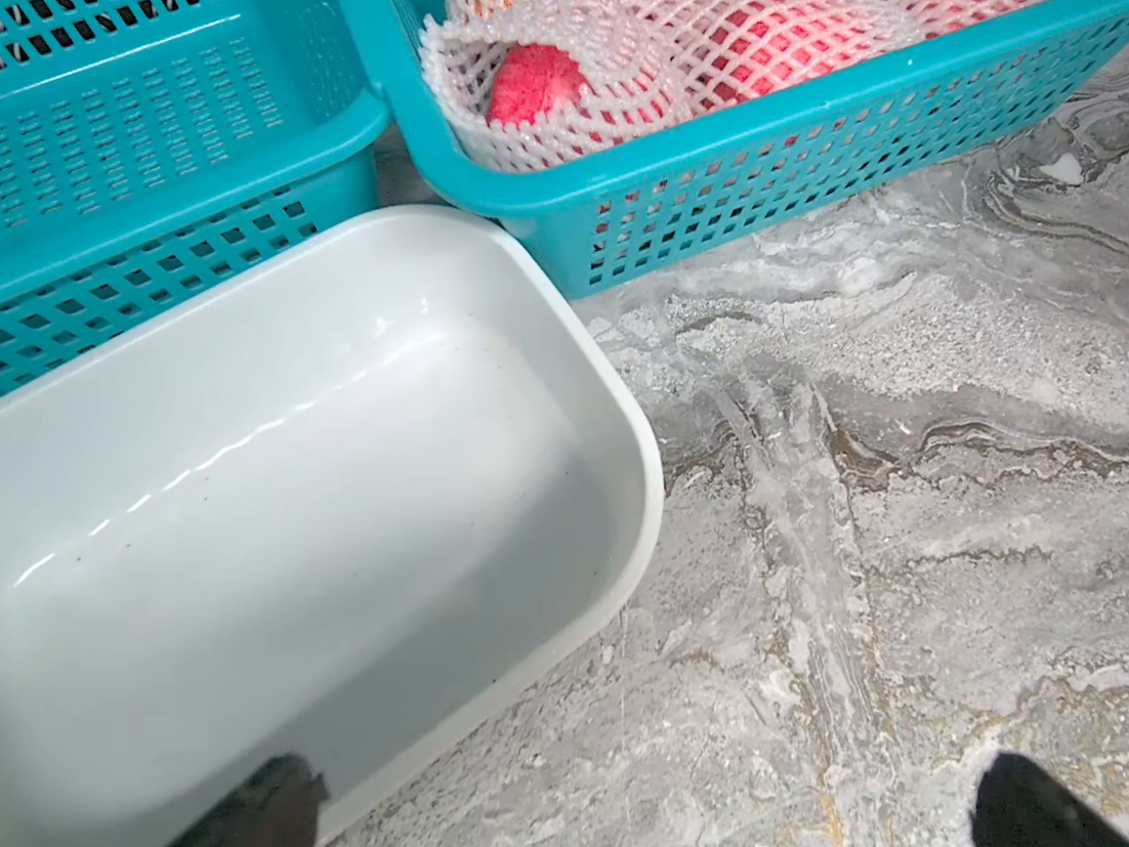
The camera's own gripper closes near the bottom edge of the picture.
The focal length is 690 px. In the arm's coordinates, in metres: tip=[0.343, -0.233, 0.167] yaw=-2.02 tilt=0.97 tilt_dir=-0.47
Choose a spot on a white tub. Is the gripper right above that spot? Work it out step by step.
White tub: pixel (163, 523)
Spot straight below the gripper: (639, 806)
Offset right in the image ≈ -0.182 m
Offset up in the image ≈ 0.090 m
Image right, in the arm's axes = (cos(yaw), sin(yaw)) = (cos(-2.02), sin(-2.02)) = (-0.434, -0.901)
Image up, in the arm's axes = (-sin(yaw), cos(yaw)) = (0.901, -0.434)
Move = offset right × image right + offset up × image up = -0.182 × (-0.434, -0.901) + 0.090 × (0.901, -0.434) = (0.160, 0.125) m
New position = tip + move = (0.343, -0.233) + (0.160, 0.125) = (0.503, -0.108) m
Length of the move = √(0.160² + 0.125²) = 0.203 m
Lined up (within 0.02 m)? 0.203 ≥ 0.02, so no
